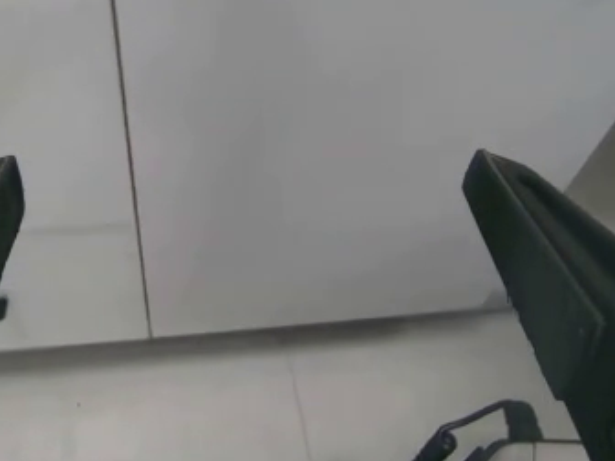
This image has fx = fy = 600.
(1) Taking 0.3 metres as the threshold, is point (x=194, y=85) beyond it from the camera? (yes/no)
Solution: Yes.
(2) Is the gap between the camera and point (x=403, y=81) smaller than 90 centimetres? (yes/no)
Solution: Yes.
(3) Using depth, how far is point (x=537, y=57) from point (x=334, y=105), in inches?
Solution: Roughly 5.8 inches in a straight line.
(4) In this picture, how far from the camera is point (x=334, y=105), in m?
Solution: Point (x=334, y=105) sits about 0.438 metres away.
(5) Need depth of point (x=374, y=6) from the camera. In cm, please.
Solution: I'd estimate 37.9 centimetres.
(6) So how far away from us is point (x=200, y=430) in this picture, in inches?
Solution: Estimated at 28.1 inches.
